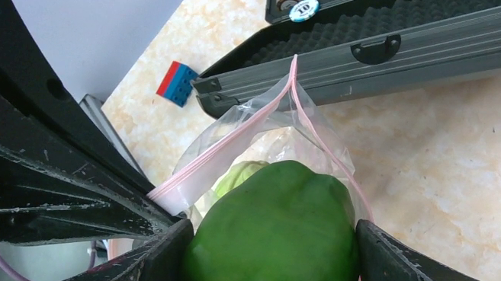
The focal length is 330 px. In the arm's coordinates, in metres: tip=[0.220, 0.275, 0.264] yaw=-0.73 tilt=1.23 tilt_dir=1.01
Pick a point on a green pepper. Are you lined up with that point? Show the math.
Green pepper: at (269, 267)
Where the gripper would land, going straight down: (275, 225)
Error right in the image ≈ 0.010 m
Error up in the image ≈ -0.020 m
Image right, in the arm's axes = (cos(yaw), sin(yaw)) = (cos(-0.73), sin(-0.73)) = (0.745, -0.667)
Image up, in the arm's axes = (-sin(yaw), cos(yaw)) = (0.667, 0.745)
Move = error right · image right + error up · image up = 0.010 · (0.745, -0.667) + (-0.020) · (0.667, 0.745) = (-0.006, -0.022) m
Target = tip + move = (0.220, 0.275) + (-0.006, -0.022) = (0.214, 0.253) m
Length of the move = √((-0.006)² + (-0.022)²) = 0.023 m
Lined up (within 0.02 m)? 0.023 ≥ 0.02, so no
